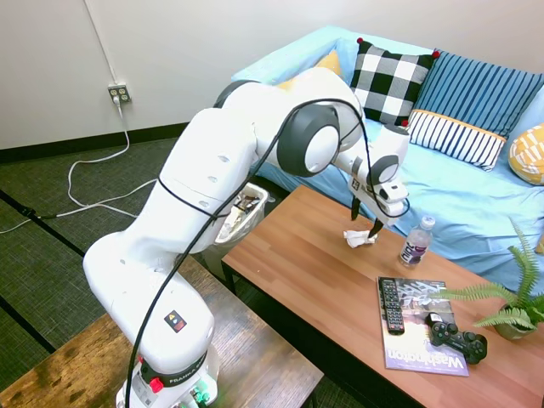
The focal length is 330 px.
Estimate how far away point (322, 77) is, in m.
0.522
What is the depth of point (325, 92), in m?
0.516
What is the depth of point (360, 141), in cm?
82.5
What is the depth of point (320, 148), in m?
0.445
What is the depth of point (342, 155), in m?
0.828
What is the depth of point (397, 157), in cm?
81.1
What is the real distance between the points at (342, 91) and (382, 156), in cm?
30.0
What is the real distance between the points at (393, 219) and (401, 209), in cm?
3.5
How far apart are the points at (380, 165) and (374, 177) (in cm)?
3.1
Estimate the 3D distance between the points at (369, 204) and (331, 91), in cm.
52.1
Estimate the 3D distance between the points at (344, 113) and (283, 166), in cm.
16.0
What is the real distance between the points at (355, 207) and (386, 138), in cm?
29.4
